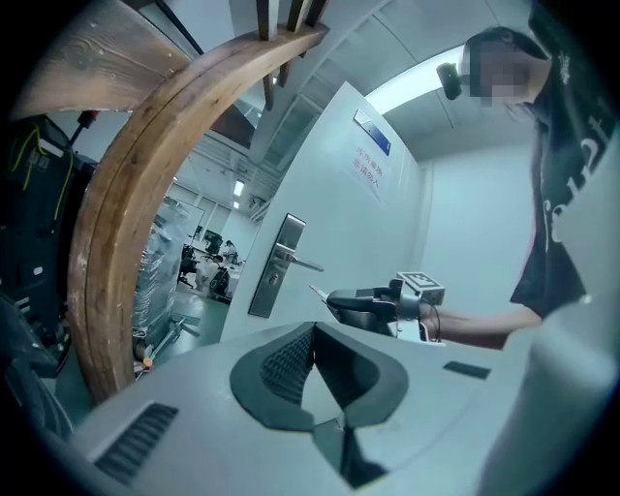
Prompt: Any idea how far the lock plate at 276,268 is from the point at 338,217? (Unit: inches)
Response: 11.9 in

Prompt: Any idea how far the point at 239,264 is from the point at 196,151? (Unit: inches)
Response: 128.0 in

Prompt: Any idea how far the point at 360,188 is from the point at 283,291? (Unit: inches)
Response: 20.9 in

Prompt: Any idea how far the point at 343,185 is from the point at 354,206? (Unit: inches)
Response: 3.9 in

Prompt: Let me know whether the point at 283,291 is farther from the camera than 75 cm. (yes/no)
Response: No

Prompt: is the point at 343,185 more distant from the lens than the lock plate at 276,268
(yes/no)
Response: Yes

